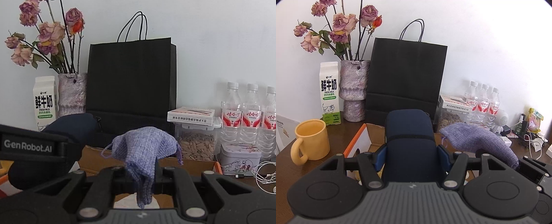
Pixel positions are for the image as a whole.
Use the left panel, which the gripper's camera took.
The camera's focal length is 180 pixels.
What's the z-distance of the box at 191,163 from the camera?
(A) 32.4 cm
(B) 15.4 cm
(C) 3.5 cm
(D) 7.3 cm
(A)
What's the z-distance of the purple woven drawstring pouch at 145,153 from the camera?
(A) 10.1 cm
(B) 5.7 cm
(A)
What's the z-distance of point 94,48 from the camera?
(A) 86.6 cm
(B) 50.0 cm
(B)
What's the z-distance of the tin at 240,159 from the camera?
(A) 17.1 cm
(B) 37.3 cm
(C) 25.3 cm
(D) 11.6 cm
(B)
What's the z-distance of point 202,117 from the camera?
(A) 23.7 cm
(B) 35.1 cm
(B)
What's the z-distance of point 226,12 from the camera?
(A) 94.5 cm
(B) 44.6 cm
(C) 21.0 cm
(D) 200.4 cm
(B)
